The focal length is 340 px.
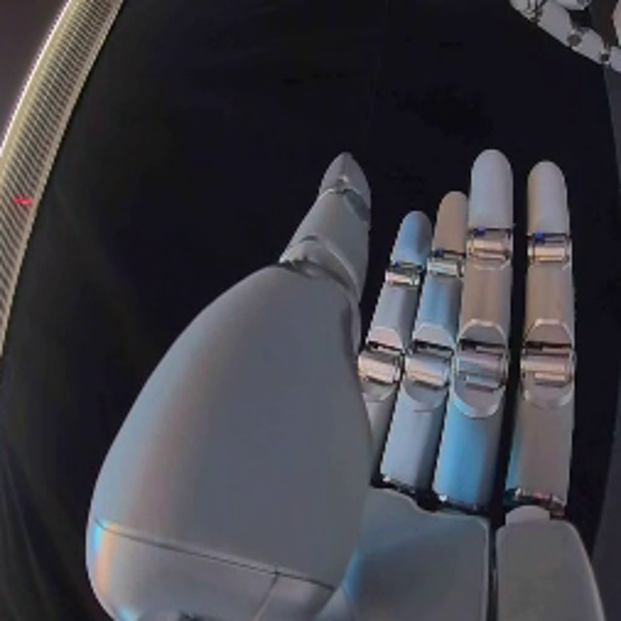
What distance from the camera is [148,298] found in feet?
2.091

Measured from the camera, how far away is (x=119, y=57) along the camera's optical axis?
952 mm

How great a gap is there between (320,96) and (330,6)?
0.748 feet

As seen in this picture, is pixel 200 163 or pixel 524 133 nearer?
pixel 524 133

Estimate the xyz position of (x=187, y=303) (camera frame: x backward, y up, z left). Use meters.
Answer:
(-0.598, 0.010, 0.226)

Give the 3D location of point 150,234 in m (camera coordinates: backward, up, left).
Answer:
(-0.671, 0.129, 0.345)

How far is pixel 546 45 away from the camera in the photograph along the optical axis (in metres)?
0.468

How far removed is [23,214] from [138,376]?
33.05 inches

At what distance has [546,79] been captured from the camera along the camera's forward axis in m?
0.463

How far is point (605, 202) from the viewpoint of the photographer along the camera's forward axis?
41.4cm

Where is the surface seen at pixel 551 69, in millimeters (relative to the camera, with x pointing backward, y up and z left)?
(-461, 351, -447)

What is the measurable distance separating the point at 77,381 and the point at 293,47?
30.97 inches

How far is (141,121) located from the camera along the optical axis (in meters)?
0.784

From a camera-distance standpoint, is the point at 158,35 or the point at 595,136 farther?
the point at 158,35

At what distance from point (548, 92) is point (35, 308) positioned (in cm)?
135.1

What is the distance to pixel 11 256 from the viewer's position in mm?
891

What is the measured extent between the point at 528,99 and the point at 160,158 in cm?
77.5

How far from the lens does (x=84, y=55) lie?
3.380ft

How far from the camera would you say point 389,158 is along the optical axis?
0.511 metres

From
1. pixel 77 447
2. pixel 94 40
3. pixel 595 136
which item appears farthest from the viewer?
pixel 94 40

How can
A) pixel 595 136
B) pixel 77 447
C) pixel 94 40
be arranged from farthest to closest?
pixel 94 40 → pixel 77 447 → pixel 595 136

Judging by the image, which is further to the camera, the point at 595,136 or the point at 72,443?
the point at 72,443

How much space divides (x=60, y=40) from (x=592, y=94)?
5.579 ft
